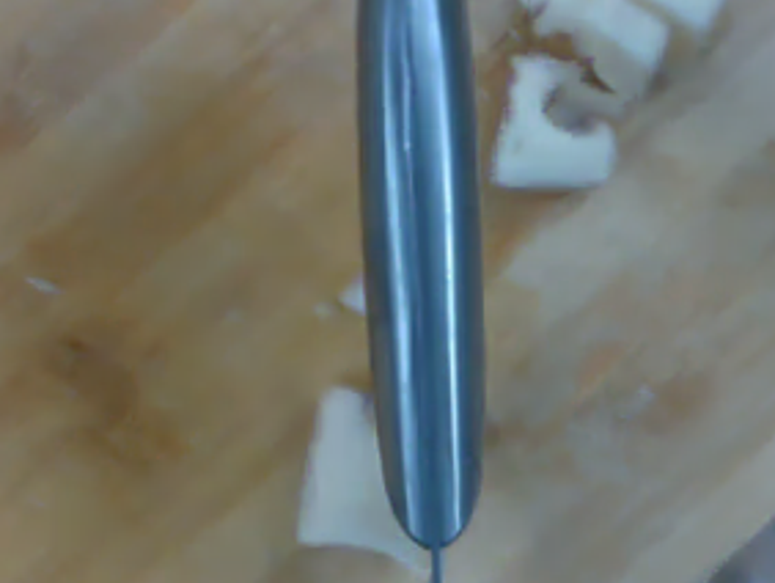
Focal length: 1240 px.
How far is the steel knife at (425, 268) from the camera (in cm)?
16.2
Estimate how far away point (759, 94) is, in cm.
31.6
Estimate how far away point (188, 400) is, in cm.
31.3
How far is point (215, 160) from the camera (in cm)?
30.8
